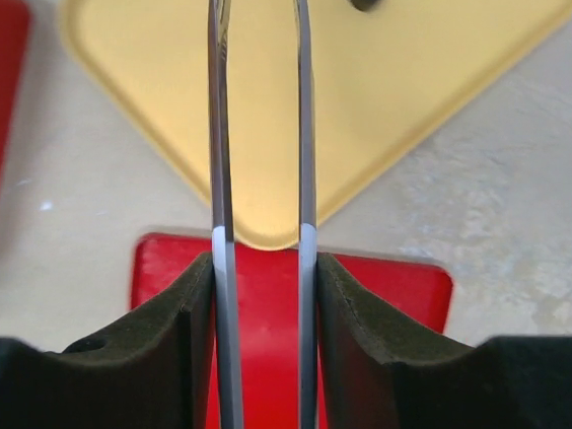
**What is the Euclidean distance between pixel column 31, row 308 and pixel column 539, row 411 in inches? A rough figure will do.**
14

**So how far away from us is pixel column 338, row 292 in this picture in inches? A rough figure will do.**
4

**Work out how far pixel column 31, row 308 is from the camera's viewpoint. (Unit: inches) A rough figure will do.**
12

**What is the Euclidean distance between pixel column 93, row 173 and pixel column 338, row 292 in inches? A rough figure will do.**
10

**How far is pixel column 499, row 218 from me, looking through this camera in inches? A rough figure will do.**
14

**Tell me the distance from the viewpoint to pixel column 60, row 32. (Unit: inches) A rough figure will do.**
11

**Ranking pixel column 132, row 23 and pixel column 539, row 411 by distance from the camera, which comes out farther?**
pixel column 132, row 23

